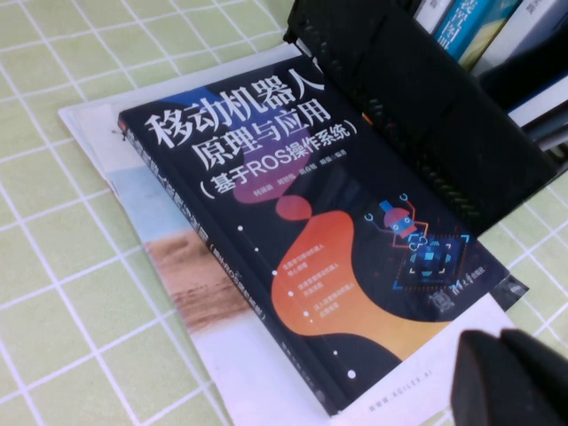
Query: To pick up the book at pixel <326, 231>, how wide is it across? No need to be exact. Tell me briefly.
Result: Probably around 241 mm.
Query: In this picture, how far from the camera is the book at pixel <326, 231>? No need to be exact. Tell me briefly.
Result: Depth: 358 mm.
